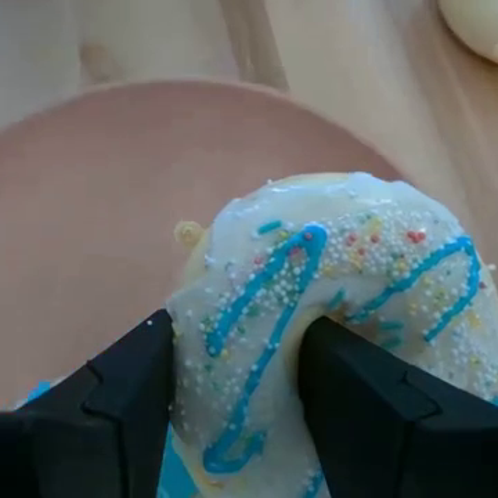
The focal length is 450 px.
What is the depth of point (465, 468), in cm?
4.8
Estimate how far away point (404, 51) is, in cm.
18.3
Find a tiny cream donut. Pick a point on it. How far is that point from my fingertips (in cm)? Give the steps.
Where the fingertips would meet: at (238, 332), depth ≈ 11.0 cm
Tiny cream donut: at (336, 244), depth ≈ 8.5 cm
Forward = object depth − fingertip depth = 8.5 − 11.0 = -2.5 cm
Right of the fingertips ≈ 1.6 cm
Down from the fingertips ≈ -2.1 cm
Straight-line distance = √(forward² + right² + down²) = √((-2.5)² + 1.6² + (-2.1)²) = 3.6 cm
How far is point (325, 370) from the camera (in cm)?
8.3
